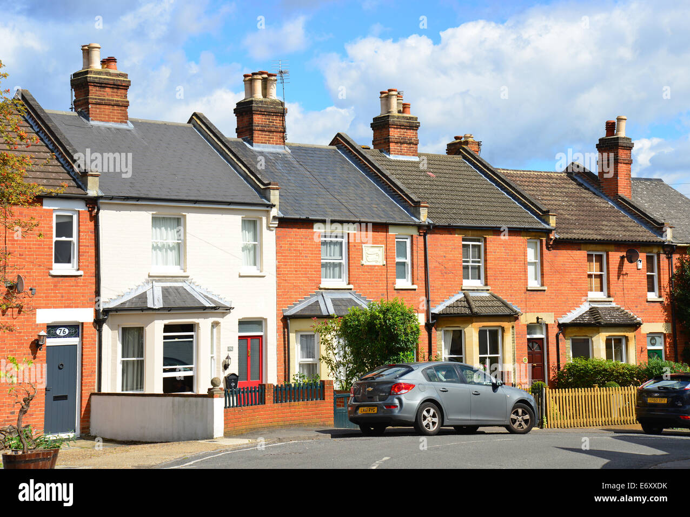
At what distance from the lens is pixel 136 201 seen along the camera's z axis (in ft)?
77.0

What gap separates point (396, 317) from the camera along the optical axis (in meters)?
23.5

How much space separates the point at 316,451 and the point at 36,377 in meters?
9.34

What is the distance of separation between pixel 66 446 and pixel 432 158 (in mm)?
19314

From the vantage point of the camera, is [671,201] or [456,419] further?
[671,201]

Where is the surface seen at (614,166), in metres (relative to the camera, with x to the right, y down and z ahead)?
(11.36, -3.90, 36.19)

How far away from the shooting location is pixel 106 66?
26966mm

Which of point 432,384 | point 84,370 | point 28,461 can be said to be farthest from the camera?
point 84,370

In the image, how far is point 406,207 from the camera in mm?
29584

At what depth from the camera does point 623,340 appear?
32683mm

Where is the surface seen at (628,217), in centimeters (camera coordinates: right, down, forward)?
(1153, -165, 3490)

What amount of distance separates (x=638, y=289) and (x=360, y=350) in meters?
14.5

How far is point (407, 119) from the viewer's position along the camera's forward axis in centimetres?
3376

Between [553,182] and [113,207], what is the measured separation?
2002cm

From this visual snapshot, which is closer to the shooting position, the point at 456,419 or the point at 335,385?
the point at 456,419

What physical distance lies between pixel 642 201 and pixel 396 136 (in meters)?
11.7

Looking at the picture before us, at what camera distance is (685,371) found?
95.4 feet

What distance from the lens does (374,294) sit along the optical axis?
28.0 metres

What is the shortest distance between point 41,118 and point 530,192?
62.7 ft

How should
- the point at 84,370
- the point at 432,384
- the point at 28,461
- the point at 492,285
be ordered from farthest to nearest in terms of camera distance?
1. the point at 492,285
2. the point at 84,370
3. the point at 432,384
4. the point at 28,461

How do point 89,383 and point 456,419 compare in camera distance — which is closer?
point 456,419

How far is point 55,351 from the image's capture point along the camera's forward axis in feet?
72.4

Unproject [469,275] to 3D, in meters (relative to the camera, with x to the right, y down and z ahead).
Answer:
(4.42, 0.59, 30.42)
